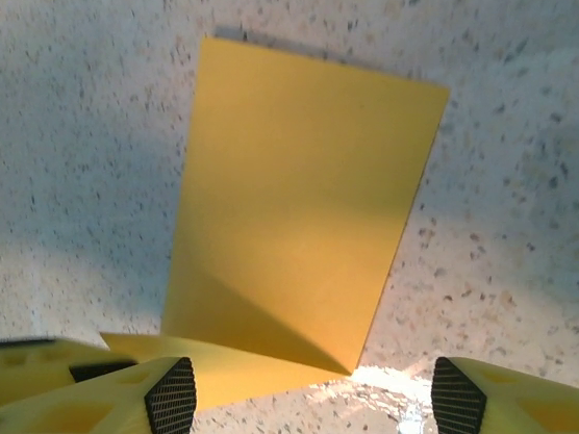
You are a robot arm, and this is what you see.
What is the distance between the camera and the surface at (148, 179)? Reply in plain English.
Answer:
From the viewpoint of this photo, the surface at (148, 179) is 0.196 m away.
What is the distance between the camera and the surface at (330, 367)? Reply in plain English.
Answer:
From the viewpoint of this photo, the surface at (330, 367) is 0.148 m away.
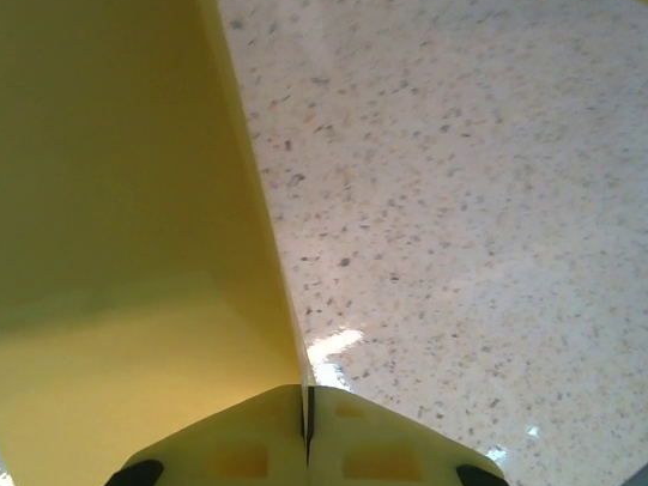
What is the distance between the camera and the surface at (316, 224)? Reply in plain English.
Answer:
From the viewpoint of this photo, the surface at (316, 224) is 0.170 m away.
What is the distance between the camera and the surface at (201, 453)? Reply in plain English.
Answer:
From the viewpoint of this photo, the surface at (201, 453) is 0.066 m away.
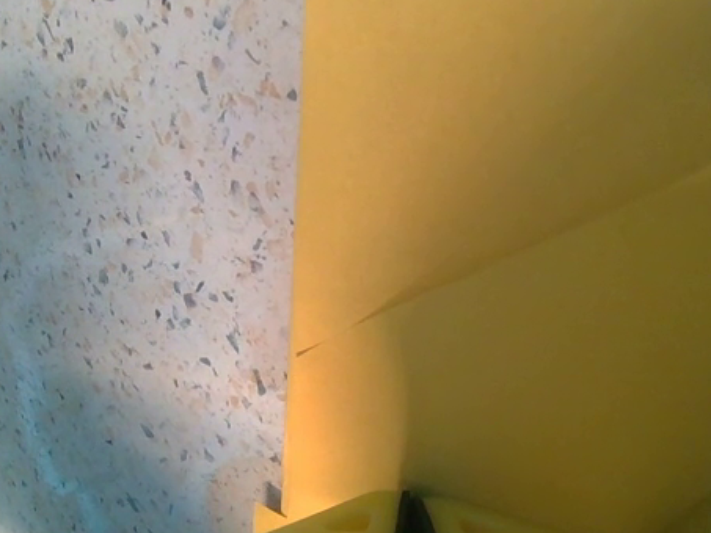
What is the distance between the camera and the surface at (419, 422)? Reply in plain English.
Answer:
From the viewpoint of this photo, the surface at (419, 422) is 0.085 m away.
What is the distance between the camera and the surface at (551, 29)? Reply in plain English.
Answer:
From the viewpoint of this photo, the surface at (551, 29) is 0.061 m away.
